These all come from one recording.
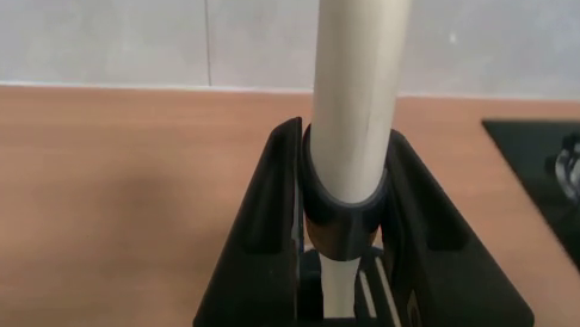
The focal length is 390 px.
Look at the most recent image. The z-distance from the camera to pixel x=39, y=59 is 64 cm.
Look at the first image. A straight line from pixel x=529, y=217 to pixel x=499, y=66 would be 34 cm long.
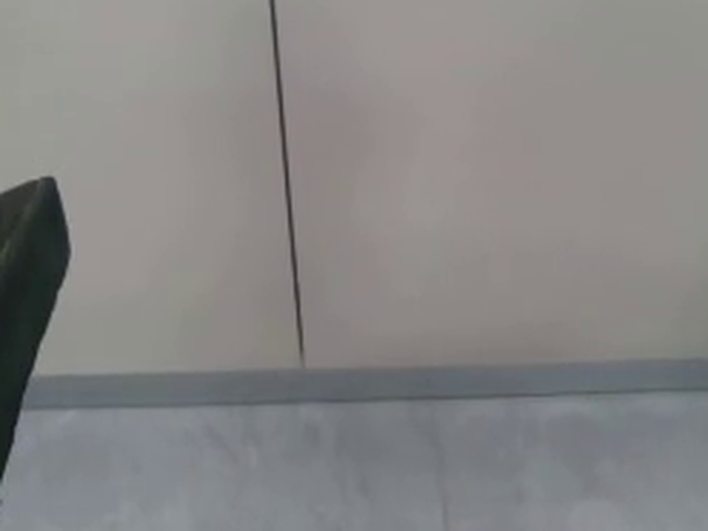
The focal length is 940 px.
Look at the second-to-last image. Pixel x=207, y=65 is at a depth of 68 cm.
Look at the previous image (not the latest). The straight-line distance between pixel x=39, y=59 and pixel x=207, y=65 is 27 cm.
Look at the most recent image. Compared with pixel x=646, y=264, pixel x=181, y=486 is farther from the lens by 12 cm.
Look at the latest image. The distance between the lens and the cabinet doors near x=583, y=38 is 62 cm.
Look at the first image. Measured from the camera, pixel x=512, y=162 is 66 cm away.
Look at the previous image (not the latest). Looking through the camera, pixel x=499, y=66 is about 76 cm away.
